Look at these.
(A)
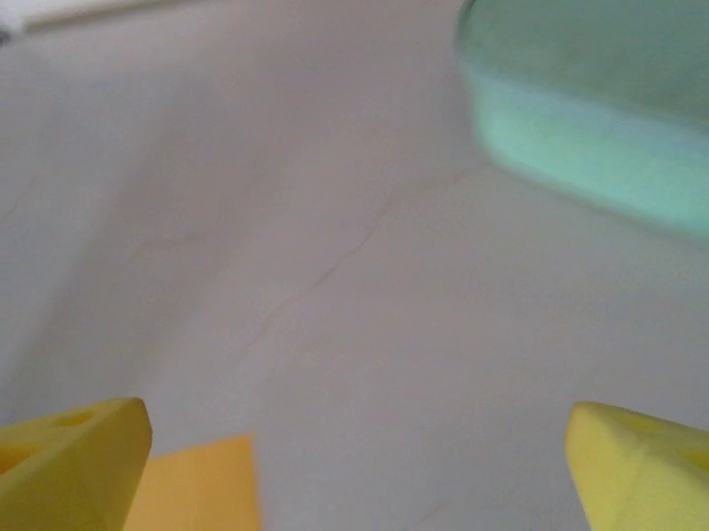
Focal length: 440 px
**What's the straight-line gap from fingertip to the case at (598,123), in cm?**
20.4 cm

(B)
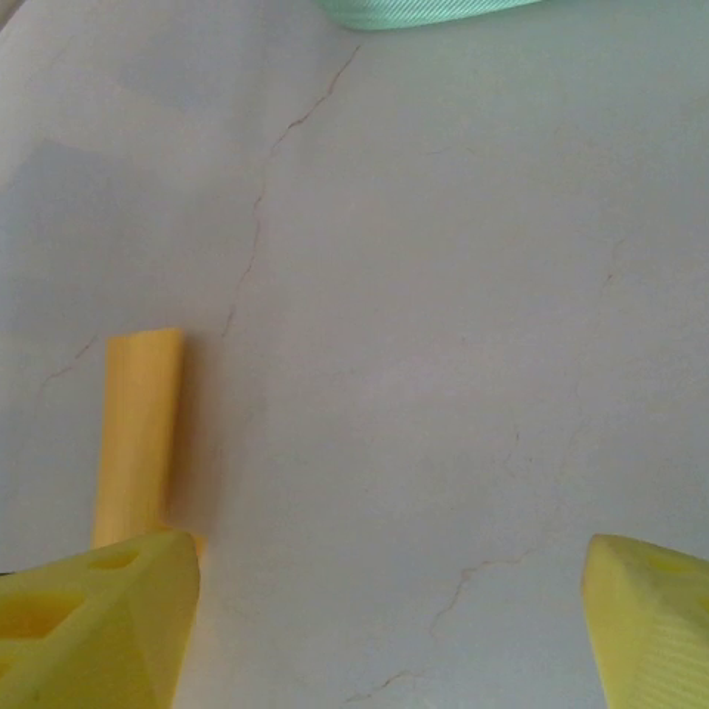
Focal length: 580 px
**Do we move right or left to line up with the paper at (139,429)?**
left

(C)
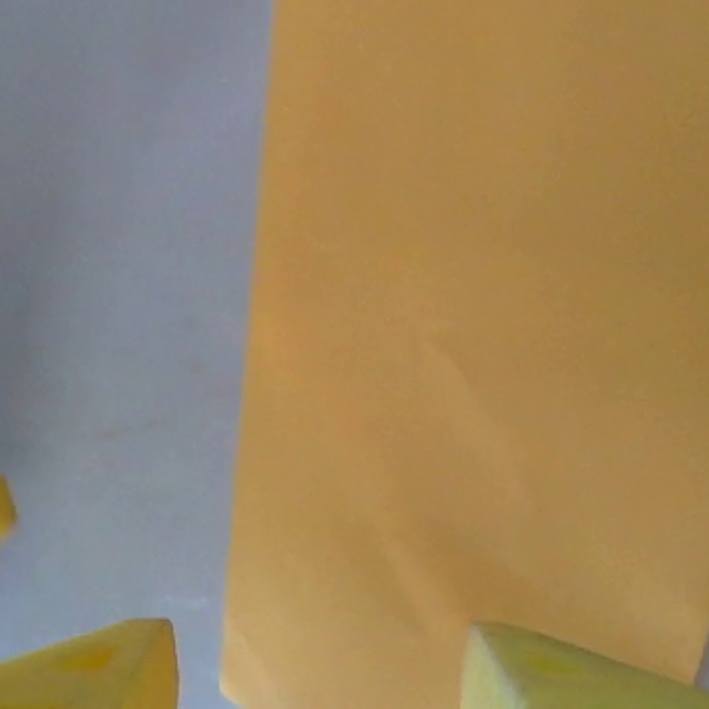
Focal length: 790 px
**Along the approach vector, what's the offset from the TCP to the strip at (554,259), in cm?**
5.9 cm

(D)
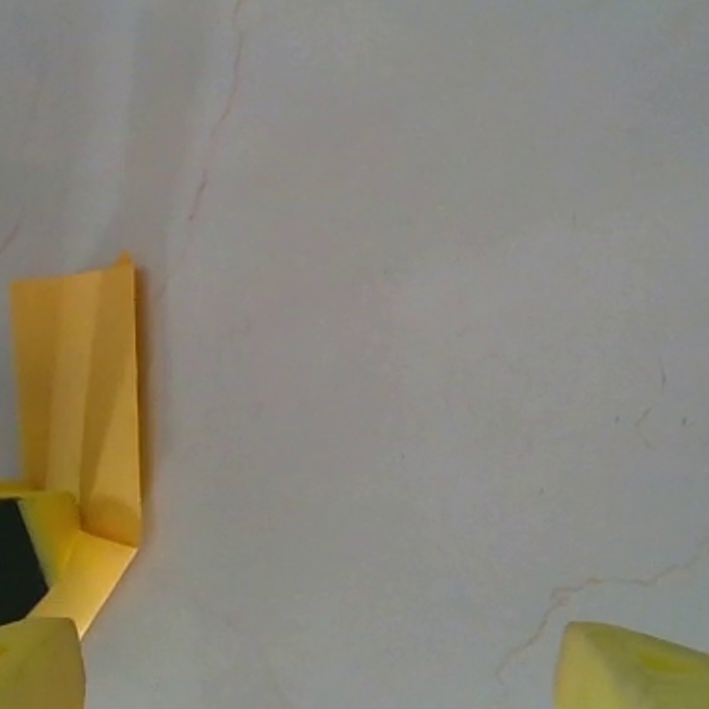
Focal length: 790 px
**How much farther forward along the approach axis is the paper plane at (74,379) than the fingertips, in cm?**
21.0 cm

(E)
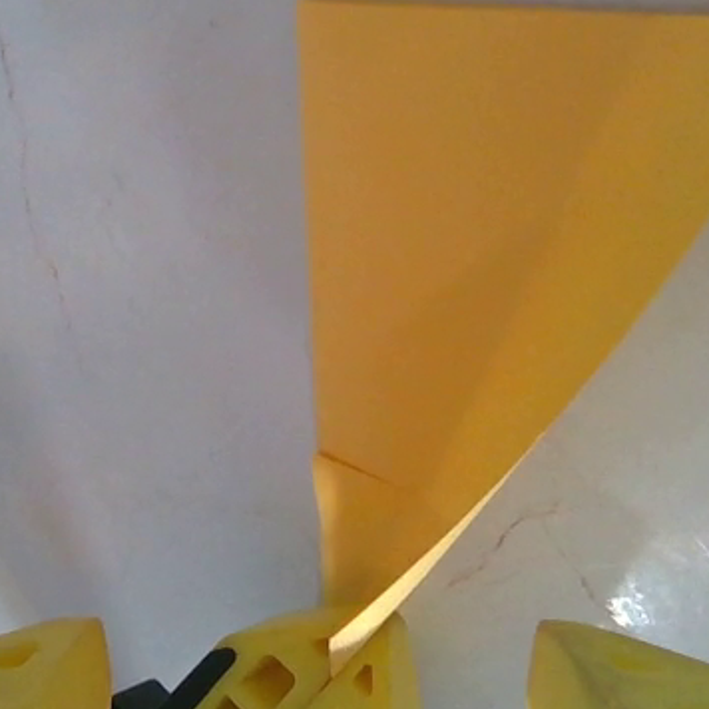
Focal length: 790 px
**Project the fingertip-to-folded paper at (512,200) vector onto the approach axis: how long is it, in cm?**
6.6 cm

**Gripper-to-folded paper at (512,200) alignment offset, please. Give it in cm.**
right: 3.3 cm; up: 3.9 cm

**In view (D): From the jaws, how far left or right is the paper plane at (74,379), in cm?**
left: 9.7 cm

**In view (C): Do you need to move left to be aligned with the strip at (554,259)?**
no

